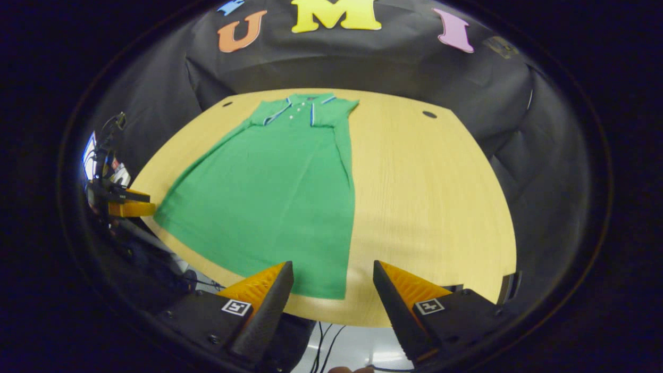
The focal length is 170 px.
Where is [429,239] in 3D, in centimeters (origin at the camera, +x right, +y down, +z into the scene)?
(13.7, 8.2, 19.9)

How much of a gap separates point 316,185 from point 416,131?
313 millimetres

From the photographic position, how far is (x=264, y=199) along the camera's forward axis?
0.249 m

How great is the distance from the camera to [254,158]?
1.033 feet

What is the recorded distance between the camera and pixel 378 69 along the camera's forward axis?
1.601 ft

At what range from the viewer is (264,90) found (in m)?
0.655

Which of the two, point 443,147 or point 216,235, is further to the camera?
point 443,147

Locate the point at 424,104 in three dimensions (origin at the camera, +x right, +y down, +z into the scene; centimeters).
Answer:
(37.8, -38.6, 54.3)

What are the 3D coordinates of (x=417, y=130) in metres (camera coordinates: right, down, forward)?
(0.226, -0.168, 0.386)

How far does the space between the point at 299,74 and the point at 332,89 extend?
165 mm

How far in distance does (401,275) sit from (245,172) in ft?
0.990

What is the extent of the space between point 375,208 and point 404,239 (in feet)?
0.216

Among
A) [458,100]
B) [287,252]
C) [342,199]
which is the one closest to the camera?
[287,252]

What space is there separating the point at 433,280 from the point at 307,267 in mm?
164

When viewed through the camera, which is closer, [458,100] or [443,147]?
[443,147]

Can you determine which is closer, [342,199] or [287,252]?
[287,252]

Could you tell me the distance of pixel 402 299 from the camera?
75mm

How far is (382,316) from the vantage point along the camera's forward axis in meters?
0.135

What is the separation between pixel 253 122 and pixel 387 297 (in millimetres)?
502

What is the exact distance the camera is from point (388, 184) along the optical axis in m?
0.266

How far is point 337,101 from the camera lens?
495mm

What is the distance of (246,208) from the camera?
238mm

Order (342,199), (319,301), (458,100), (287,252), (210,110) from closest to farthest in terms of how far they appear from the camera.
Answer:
(319,301) → (287,252) → (342,199) → (458,100) → (210,110)
